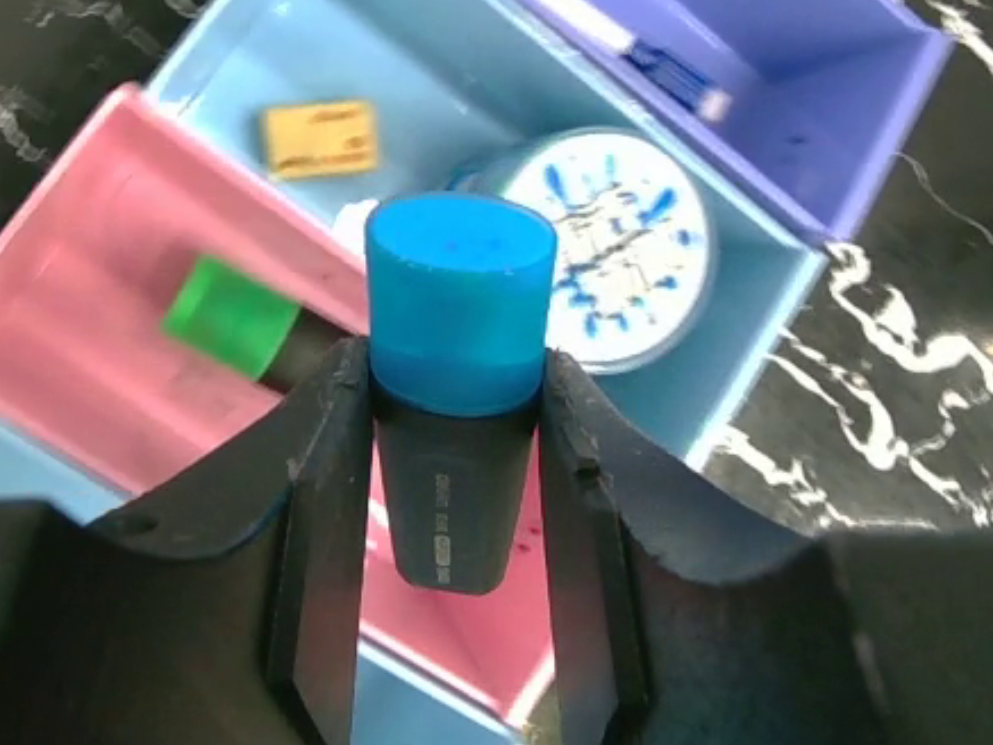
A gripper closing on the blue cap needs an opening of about 2.4 cm.
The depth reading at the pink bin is 25.1 cm.
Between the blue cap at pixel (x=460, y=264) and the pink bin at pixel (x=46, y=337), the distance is 18.5 cm.
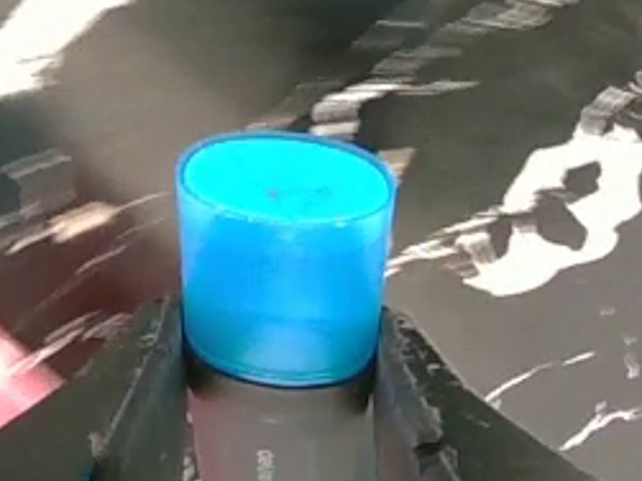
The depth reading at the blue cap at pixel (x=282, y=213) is 11.9 cm.
